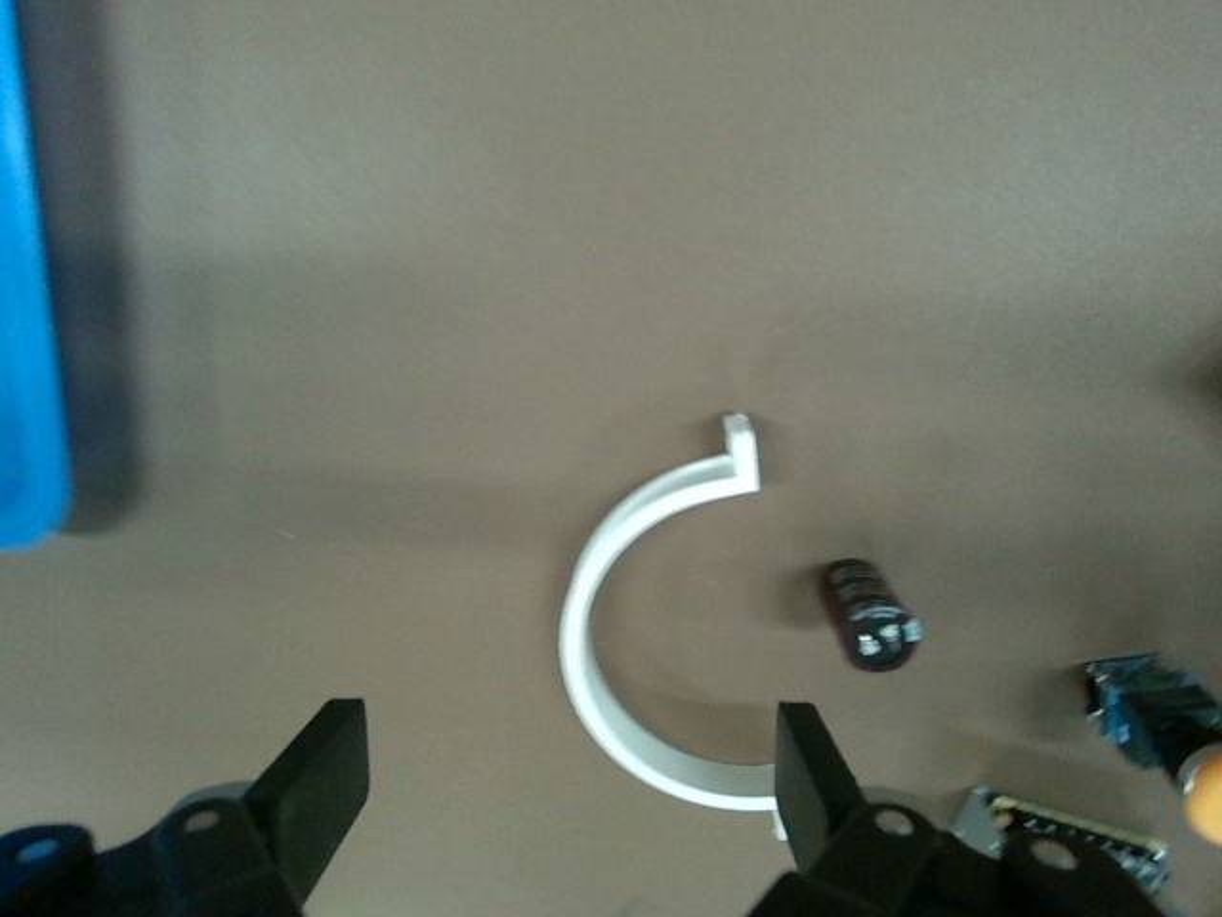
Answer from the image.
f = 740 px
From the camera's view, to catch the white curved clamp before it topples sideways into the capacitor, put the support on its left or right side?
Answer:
right
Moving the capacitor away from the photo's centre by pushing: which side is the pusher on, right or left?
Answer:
left
